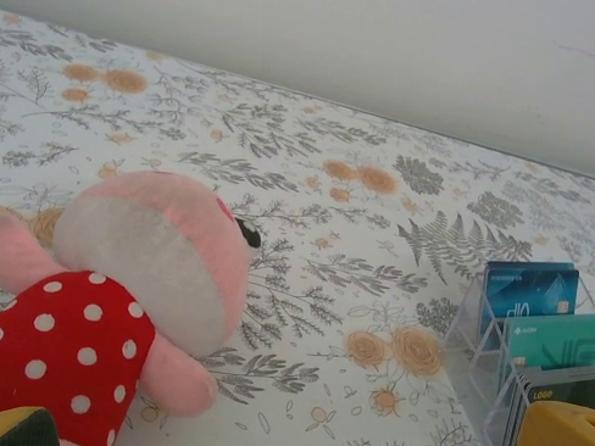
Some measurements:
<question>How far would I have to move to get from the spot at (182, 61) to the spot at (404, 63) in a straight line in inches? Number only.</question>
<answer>10.6</answer>
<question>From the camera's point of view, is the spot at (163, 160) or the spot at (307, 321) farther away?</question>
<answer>spot at (163, 160)</answer>
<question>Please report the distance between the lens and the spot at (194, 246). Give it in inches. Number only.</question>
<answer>9.4</answer>
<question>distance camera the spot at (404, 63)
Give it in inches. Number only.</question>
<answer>23.8</answer>
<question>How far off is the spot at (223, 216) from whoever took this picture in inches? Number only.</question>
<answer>10.3</answer>
